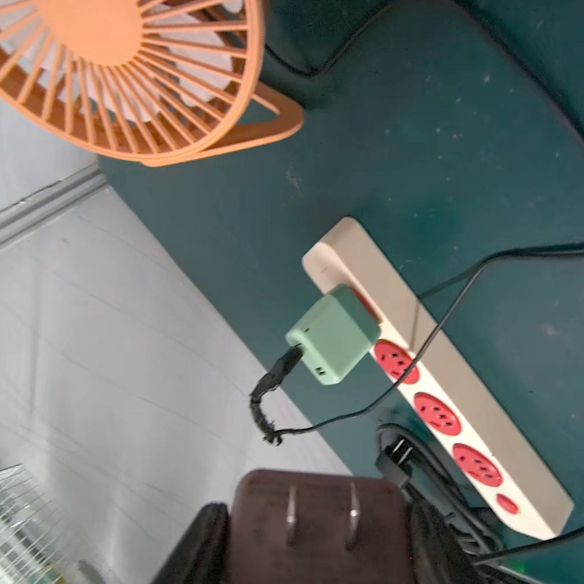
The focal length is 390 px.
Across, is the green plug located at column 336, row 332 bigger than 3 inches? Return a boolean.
false
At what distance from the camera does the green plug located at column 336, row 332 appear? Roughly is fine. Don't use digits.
nine inches
